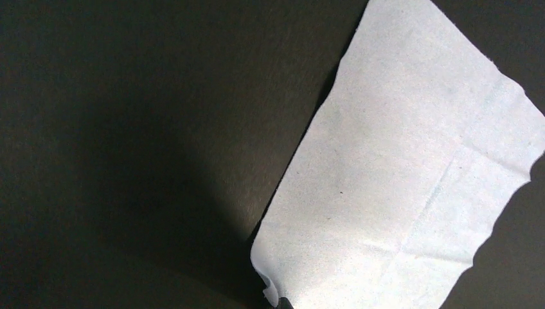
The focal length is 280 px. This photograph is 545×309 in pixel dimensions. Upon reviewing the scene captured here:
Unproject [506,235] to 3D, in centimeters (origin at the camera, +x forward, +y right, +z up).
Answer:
(16.9, 14.1, -4.8)

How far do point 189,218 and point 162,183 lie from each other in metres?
0.015

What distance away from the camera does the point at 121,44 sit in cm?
6.6

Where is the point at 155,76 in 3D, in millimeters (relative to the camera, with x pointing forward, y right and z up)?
(71, -30, 20)

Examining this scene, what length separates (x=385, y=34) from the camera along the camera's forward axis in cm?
9.1

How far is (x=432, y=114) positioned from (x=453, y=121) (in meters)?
0.013

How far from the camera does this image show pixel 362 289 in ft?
0.430

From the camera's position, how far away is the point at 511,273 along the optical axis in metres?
0.190

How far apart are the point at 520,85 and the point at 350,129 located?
0.092m

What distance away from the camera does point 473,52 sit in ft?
0.353

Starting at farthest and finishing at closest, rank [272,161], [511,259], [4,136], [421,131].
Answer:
[511,259] > [421,131] > [272,161] > [4,136]

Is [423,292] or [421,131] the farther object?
[423,292]

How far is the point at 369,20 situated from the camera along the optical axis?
0.087m

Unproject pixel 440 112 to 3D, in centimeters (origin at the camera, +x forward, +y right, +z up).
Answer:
(11.2, 6.7, 1.8)

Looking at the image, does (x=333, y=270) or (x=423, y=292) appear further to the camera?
(x=423, y=292)

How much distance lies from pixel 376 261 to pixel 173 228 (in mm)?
91

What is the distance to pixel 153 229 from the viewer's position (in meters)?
0.084

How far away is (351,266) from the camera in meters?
0.122

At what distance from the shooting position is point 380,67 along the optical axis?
0.308ft

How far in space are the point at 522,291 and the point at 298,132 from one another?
9.37 inches

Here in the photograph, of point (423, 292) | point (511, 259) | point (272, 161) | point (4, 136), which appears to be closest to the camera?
point (4, 136)

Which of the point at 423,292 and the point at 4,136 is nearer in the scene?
the point at 4,136
